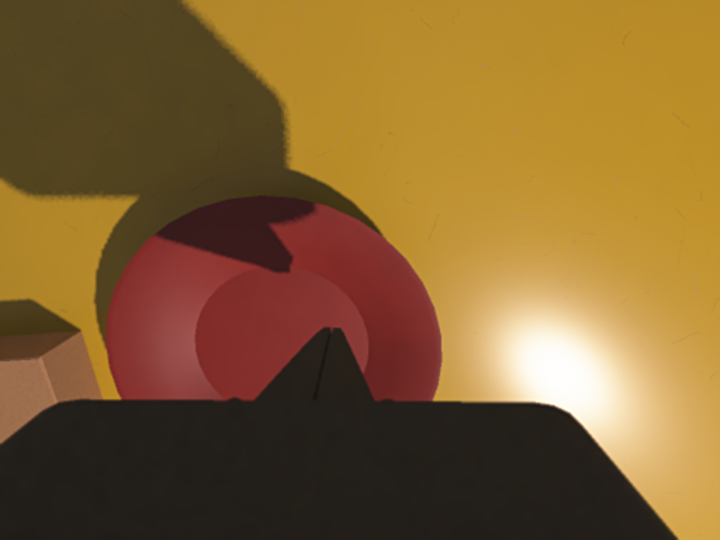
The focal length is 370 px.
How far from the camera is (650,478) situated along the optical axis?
0.222 m

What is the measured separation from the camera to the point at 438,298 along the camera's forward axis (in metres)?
0.185

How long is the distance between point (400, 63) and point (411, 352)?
129mm

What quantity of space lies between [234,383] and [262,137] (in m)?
0.124

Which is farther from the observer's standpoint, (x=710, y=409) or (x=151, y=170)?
(x=710, y=409)

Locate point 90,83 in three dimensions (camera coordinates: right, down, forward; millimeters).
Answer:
(-113, -78, 154)

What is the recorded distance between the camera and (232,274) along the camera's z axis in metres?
0.175

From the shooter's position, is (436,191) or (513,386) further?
(513,386)

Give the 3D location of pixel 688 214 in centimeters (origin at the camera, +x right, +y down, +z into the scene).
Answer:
(15.7, -2.7, 17.5)

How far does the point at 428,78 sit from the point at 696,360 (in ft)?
0.677

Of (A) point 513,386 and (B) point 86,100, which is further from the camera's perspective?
(A) point 513,386

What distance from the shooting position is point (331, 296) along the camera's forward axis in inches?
7.07

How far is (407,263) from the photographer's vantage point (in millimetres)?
160

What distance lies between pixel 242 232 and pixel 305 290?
41 mm

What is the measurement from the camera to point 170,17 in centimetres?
14.8

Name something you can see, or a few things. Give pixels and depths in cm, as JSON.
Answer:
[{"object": "plate", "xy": [266, 303], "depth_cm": 18.0}]

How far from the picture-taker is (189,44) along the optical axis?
0.151 metres

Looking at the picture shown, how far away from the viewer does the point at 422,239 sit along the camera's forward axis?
0.579 ft
